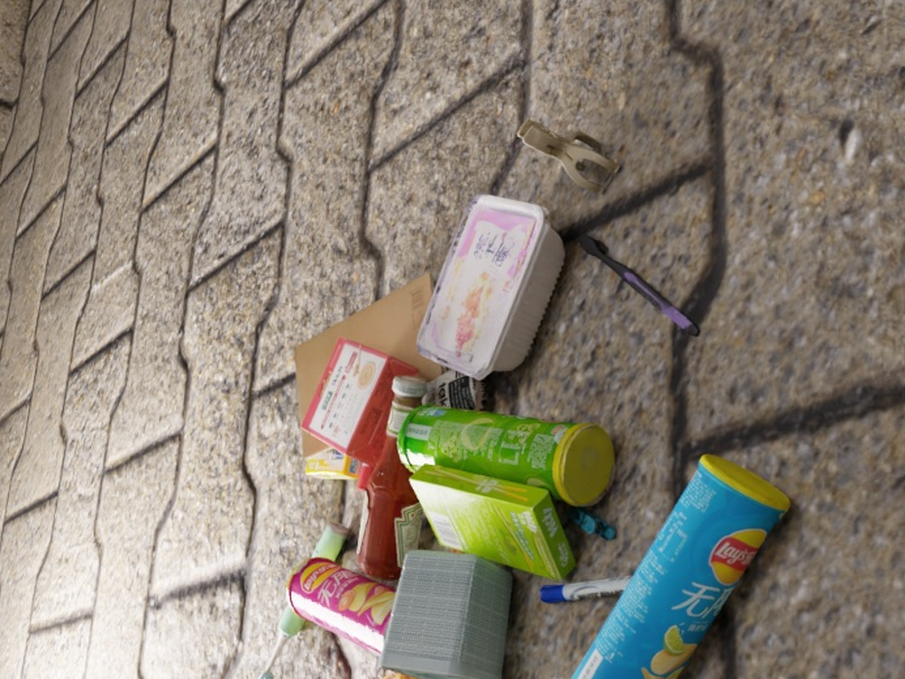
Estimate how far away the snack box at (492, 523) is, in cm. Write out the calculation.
Edge pixels: (414, 493), (568, 540)
Real span ≈ 14.4 cm
Span in the image = √((568 − 414)² + (540 − 493)²) = 161 px
Focal length ≈ 1200 px
Depth = focal length × real span ÷ span in the image = 1200 × 14.4 ÷ 161 = 107.3 cm
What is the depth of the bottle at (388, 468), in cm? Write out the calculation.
Edge pixels: (400, 375), (379, 580)
Real span ≈ 20.7 cm
Span in the image = √((400 − 379)² + (580 − 375)²) = 206 px
Depth = focal length × real span ÷ span in the image = 1200 × 20.7 ÷ 206 = 120.6 cm
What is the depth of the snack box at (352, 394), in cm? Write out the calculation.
Edge pixels: (384, 352), (339, 452)
Real span ≈ 11.7 cm
Span in the image = √((384 − 339)² + (452 − 352)²) = 110 px
Depth = focal length × real span ÷ span in the image = 1200 × 11.7 ÷ 110 = 127.6 cm
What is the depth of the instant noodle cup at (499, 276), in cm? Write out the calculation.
Edge pixels: (526, 202), (459, 372)
Real span ≈ 18.0 cm
Span in the image = √((526 − 459)² + (372 − 202)²) = 183 px
Depth = focal length × real span ÷ span in the image = 1200 × 18.0 ÷ 183 = 118.0 cm
